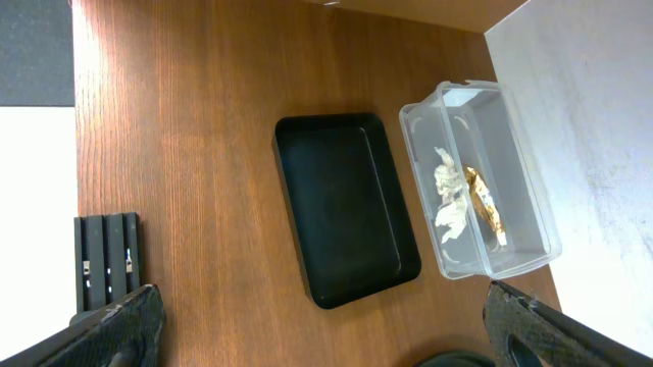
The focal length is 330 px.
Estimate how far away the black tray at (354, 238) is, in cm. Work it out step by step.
Physical size: about 28.3 cm
Edge pixels: (321, 117), (369, 294)
Apparent size = sqrt((369 - 321)^2 + (294 - 117)^2) = 183 px
Distance from the camera = focal length * physical size / apparent size = 330 * 28.3 / 183 = 51.0 cm
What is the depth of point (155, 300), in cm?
9.1
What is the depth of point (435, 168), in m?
0.600
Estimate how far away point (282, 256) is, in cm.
46.6
